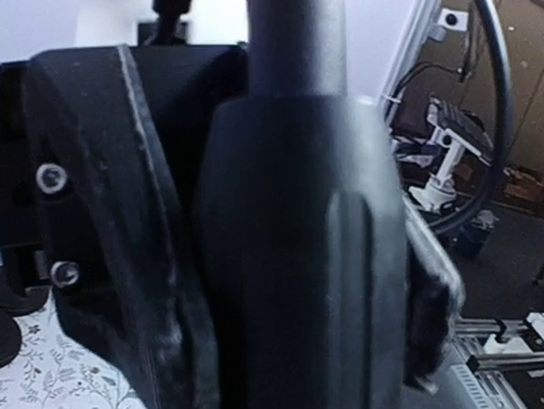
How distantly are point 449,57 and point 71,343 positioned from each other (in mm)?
818

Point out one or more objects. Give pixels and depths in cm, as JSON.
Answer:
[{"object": "stand", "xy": [291, 312], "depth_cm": 5.2}]

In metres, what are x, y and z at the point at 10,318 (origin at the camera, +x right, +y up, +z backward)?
(-0.378, -0.159, -0.579)

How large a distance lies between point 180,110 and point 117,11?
3.95 inches

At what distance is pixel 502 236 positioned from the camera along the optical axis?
3.68 metres

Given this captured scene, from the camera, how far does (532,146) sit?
3.88 meters

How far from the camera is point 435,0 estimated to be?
77.2 centimetres

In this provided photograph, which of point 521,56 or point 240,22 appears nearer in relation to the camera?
point 240,22

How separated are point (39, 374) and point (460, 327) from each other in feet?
2.62

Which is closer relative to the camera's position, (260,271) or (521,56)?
(260,271)

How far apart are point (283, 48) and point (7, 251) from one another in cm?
9.3

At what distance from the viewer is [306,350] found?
0.05 meters

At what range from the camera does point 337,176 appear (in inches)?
2.00

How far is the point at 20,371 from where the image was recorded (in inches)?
20.54

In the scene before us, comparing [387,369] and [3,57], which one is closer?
[387,369]

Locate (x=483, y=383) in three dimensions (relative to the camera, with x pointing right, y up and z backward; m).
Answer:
(0.393, -0.334, -0.755)

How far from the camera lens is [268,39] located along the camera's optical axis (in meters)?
0.06

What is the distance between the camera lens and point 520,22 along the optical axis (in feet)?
11.27
